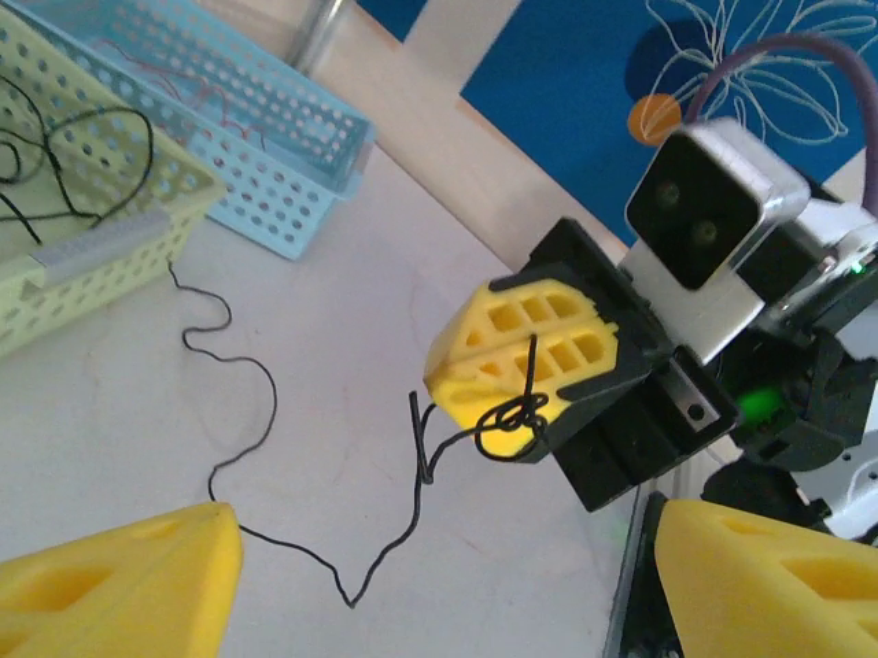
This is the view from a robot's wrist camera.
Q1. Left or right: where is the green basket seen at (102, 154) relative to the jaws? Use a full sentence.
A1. To center on the green basket, the arm must translate left.

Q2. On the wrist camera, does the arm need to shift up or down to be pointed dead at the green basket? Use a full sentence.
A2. Seen from the hand camera, aiming at the green basket calls for a shift up.

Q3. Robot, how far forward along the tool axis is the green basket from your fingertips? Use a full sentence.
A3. Depth-wise, along the approach, the green basket lies in front of the fingers by 305 mm.

